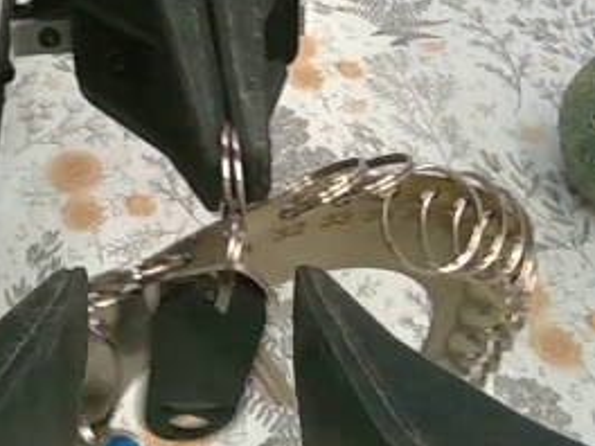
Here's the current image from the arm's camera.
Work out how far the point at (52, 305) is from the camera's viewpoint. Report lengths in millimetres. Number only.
118

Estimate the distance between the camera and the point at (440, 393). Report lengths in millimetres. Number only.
94

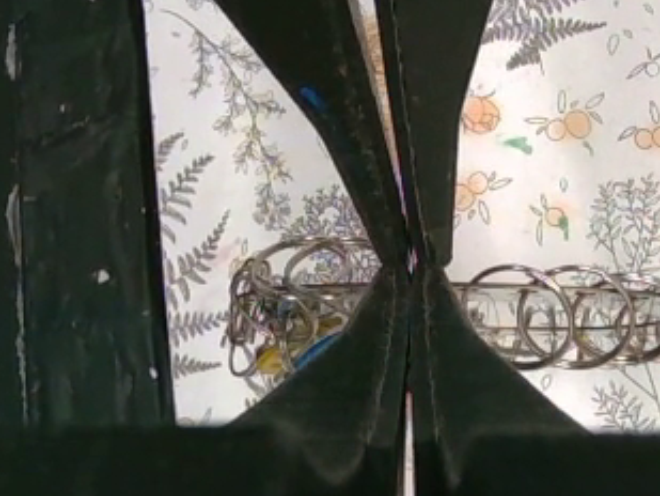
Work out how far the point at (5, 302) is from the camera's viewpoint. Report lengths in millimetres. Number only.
411

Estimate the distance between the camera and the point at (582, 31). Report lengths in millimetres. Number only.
365

